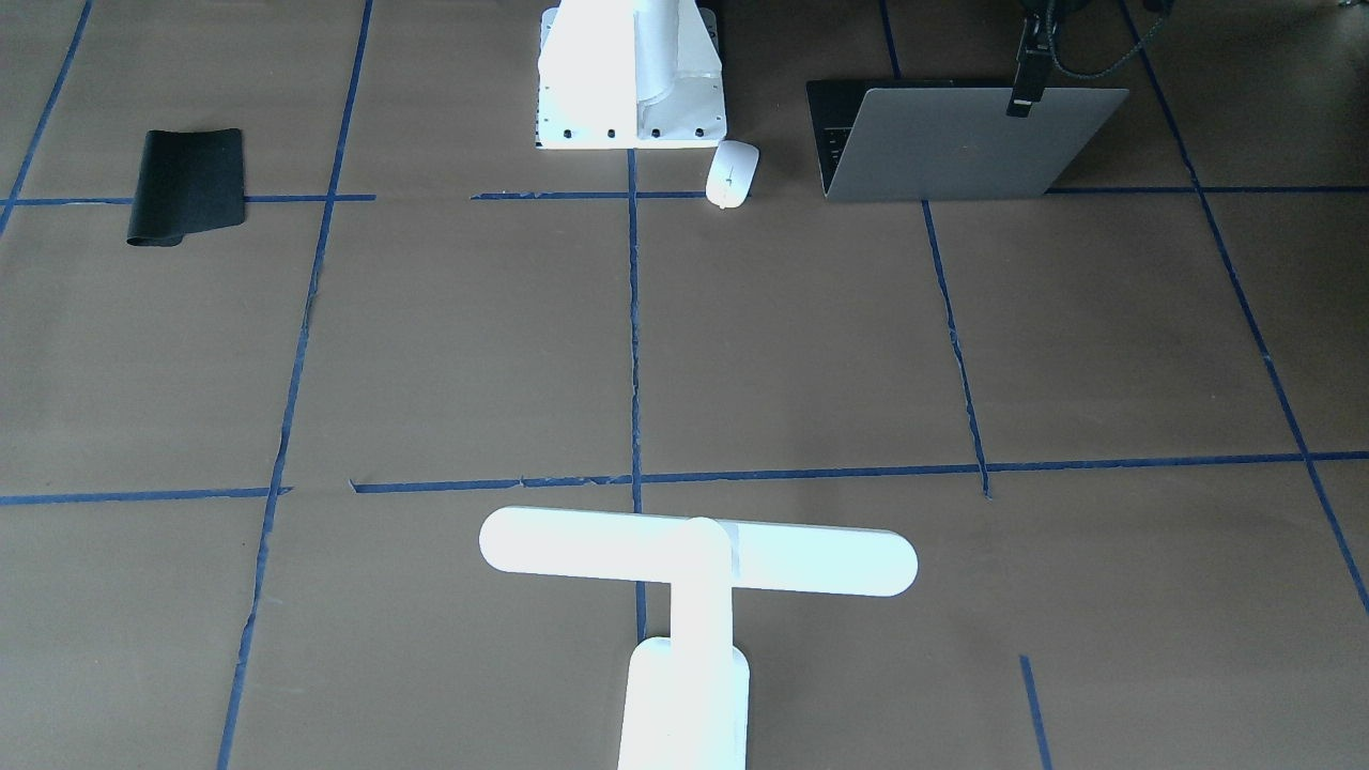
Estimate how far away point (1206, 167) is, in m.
1.07
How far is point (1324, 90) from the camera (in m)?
1.13
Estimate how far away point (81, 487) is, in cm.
80.9
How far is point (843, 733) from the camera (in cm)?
73.8
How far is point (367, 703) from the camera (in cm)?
73.0
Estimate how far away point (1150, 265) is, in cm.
98.8
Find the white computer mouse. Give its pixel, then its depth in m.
(732, 170), 0.992 m
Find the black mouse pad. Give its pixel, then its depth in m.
(187, 182), 0.976 m
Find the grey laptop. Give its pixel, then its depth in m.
(885, 139), 0.875 m
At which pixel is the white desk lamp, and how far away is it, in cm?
(688, 695), 42.3 cm
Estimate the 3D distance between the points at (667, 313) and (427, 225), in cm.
34.1
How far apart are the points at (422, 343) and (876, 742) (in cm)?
66.9
